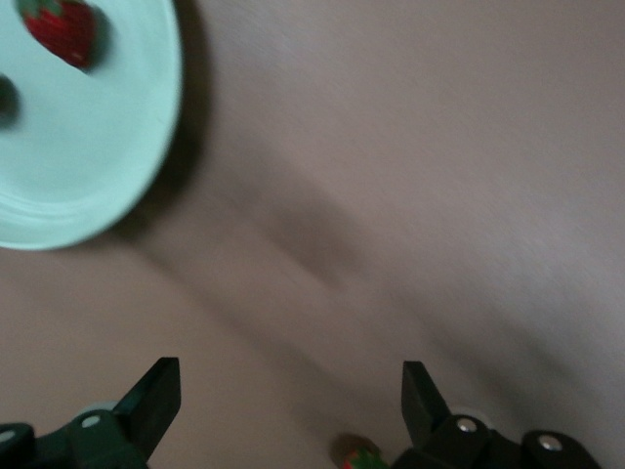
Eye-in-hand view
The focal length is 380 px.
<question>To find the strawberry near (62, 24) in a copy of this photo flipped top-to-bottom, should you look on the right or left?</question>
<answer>Left.</answer>
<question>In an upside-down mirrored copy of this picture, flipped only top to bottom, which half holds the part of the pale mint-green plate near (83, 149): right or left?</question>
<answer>Left.</answer>
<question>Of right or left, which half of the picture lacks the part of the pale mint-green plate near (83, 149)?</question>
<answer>Right.</answer>
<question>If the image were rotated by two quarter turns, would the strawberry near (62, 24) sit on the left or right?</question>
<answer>Right.</answer>
